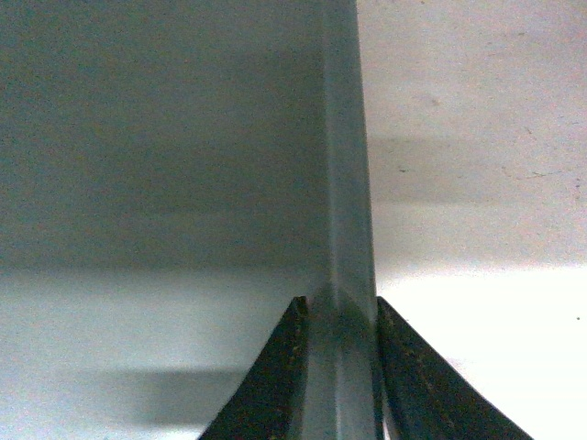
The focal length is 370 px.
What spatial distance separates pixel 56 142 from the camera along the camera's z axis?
122 millimetres

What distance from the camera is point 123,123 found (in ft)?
0.403

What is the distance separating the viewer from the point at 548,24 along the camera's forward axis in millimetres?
130

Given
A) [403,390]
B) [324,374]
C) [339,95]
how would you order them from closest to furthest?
[403,390] → [324,374] → [339,95]

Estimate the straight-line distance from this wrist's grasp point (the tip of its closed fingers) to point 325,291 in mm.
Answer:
7

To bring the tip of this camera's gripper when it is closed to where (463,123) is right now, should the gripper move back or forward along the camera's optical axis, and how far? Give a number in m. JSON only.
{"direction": "forward", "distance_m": 0.023}

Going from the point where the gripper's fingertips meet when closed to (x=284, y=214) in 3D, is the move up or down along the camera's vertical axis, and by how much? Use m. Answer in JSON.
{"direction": "up", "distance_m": 0.027}

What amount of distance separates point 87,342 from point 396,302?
0.306 ft

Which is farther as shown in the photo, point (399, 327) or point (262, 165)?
point (262, 165)

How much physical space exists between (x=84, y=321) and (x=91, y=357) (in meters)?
0.011

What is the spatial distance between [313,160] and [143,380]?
8.3 cm

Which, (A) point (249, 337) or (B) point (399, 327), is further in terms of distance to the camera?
(A) point (249, 337)

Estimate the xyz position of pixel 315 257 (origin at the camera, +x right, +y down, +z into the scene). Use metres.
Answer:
(0.005, 0.009, 0.110)

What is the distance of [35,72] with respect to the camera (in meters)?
0.128

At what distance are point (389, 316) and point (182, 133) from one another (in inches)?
3.43

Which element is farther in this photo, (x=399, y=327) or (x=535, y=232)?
(x=535, y=232)

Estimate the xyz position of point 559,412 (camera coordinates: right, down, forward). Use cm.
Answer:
(7.3, 5.2, 10.3)

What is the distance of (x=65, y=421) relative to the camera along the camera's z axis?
0.340 ft

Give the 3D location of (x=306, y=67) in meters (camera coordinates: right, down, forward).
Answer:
(0.002, -0.054, 0.122)

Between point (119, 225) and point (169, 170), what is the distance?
23 millimetres

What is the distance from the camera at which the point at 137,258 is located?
11.3cm

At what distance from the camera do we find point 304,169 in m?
0.116

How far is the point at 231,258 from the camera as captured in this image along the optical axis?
0.368ft

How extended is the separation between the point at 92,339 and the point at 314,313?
66 mm

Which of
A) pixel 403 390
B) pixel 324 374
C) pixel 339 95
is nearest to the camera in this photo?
pixel 403 390

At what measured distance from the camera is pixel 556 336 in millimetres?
107

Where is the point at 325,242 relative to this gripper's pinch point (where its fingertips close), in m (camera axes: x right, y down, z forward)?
(-0.001, -0.019, 0.010)
